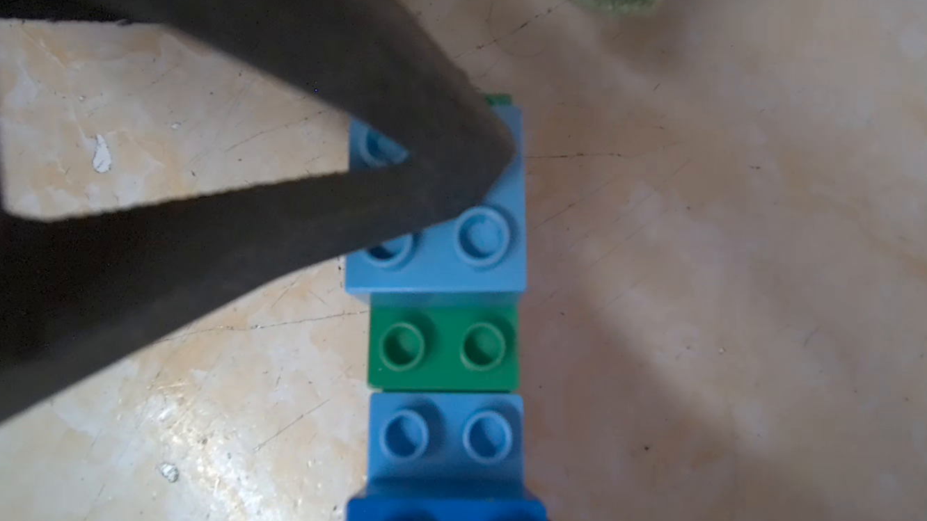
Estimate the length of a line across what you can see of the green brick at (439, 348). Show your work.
True size ~ 3.1 cm
Edges: (369, 348), (517, 348)
Size in the image = 517 - 369 = 148 px
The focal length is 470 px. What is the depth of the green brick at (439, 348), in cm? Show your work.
Distance = focal length * true size / size in the image = 470 * 3.1 / 148 = 9.8 cm
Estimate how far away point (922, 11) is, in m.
0.193
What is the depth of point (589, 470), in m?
0.168
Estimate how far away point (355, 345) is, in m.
0.180
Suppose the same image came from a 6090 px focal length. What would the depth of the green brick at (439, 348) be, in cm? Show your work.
Distance = focal length * true size / size in the image = 6090 * 3.1 / 148 = 127.6 cm
